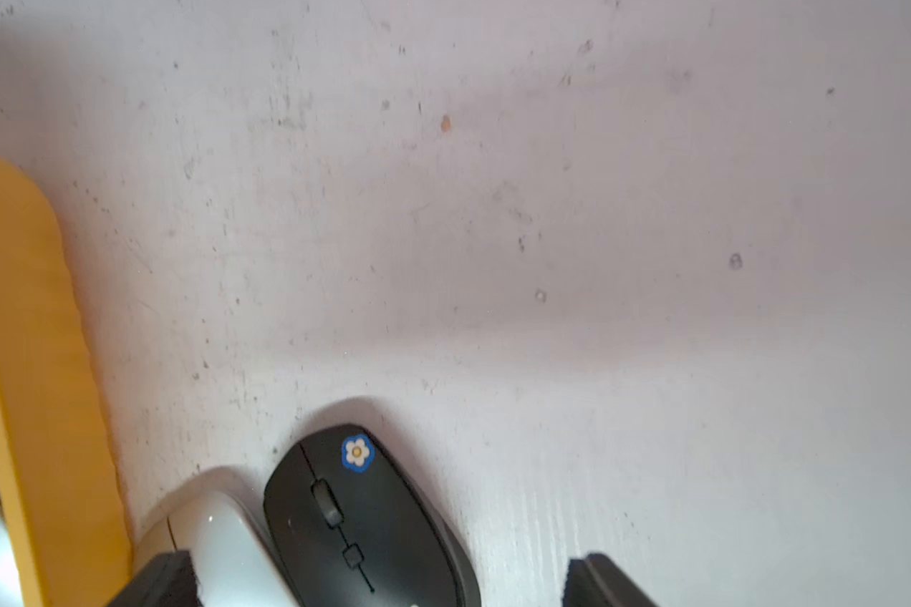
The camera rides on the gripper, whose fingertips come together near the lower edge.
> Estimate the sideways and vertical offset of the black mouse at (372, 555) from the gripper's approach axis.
Left by 0.8cm; down by 6.4cm.
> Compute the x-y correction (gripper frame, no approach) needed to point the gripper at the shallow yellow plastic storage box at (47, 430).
Left by 12.0cm; down by 2.1cm.
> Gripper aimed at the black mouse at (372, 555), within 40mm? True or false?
False.
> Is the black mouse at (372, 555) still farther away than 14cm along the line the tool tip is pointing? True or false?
False.
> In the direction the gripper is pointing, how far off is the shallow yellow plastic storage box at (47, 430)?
6.7cm.
